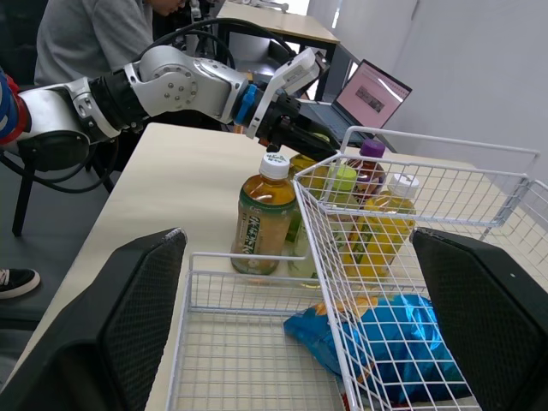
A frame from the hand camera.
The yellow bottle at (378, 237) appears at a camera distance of 0.361 m.
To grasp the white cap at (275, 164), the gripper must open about 0.027 m.
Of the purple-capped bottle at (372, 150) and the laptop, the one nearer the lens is the purple-capped bottle.
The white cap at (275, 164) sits 0.323 m from the camera.
